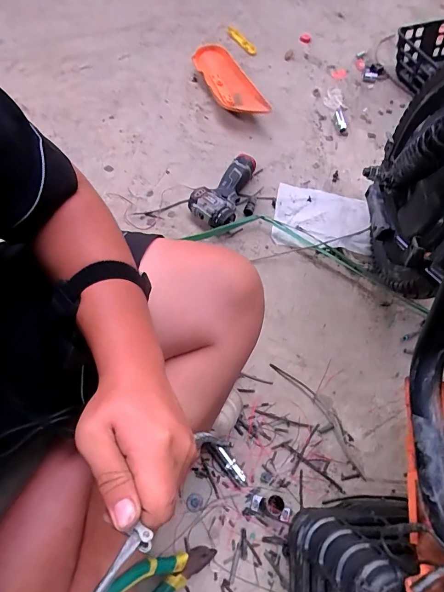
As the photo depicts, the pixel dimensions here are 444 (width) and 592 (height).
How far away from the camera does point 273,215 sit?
806 mm

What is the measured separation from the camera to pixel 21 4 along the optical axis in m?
1.128

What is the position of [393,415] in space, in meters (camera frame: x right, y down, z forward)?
(0.309, 0.215, 0.656)

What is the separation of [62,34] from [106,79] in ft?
1.009

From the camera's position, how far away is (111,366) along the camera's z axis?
290 mm

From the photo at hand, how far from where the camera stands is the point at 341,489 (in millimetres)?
588

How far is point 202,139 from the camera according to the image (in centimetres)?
88.6

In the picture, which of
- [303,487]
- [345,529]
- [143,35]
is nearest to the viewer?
[345,529]

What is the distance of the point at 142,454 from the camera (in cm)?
22.9

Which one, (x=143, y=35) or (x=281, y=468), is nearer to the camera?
(x=281, y=468)

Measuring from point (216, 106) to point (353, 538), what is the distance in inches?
36.34

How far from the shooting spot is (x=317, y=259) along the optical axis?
77.7cm

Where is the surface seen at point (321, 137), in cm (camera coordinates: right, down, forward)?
(25.1, -39.9, 91.6)

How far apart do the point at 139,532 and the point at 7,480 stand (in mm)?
504

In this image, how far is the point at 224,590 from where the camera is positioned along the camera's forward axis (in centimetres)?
51.8

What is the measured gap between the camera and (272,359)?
0.674m

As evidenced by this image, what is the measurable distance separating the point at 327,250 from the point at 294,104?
1.393 ft

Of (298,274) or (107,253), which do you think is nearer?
(107,253)

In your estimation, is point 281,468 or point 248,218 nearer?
point 281,468

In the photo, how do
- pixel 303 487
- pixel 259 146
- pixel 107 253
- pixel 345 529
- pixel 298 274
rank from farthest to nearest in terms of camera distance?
pixel 259 146 → pixel 298 274 → pixel 303 487 → pixel 345 529 → pixel 107 253

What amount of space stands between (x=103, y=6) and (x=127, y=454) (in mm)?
1396

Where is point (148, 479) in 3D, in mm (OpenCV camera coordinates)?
(-46, 113, 224)

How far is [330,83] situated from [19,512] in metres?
1.132
